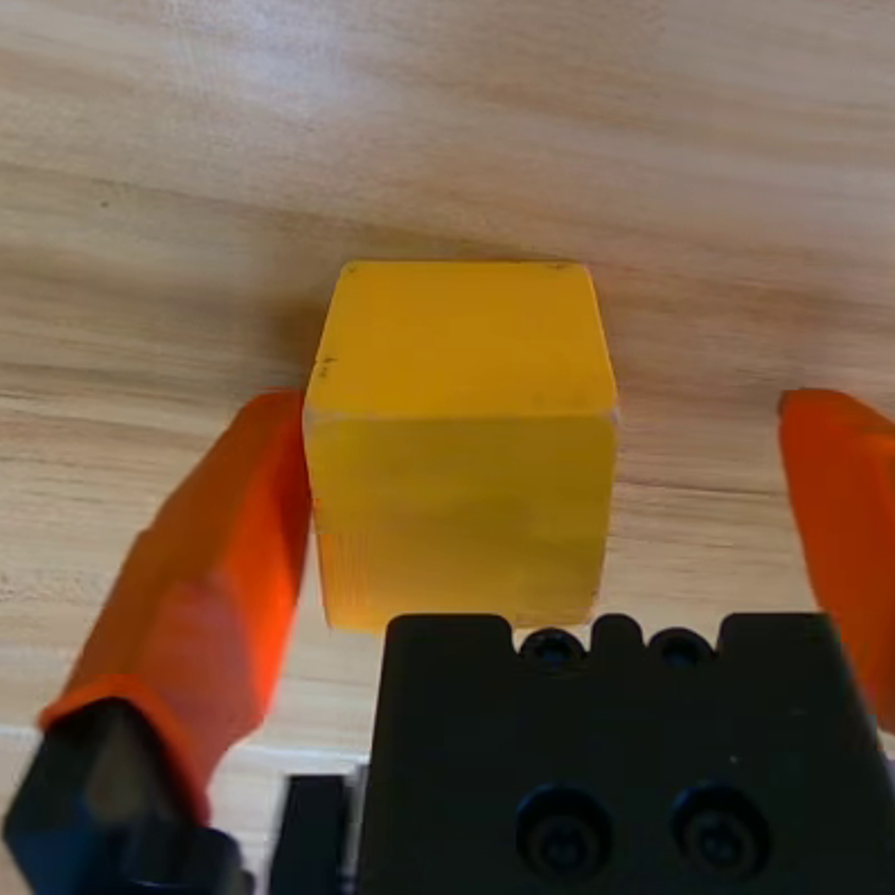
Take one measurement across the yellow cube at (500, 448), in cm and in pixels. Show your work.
Physical size ≈ 3.8 cm
Edge pixels: (305, 448), (616, 448)
Size in the image = 616 − 305 = 311 px
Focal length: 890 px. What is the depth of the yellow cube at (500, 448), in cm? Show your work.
Depth = focal length × physical size ÷ size in the image = 890 × 3.8 ÷ 311 = 10.9 cm
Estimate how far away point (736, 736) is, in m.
0.071
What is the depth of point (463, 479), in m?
0.111
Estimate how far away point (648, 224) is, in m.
0.136
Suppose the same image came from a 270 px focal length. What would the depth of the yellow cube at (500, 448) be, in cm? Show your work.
Depth = focal length × physical size ÷ size in the image = 270 × 3.8 ÷ 311 = 3.3 cm
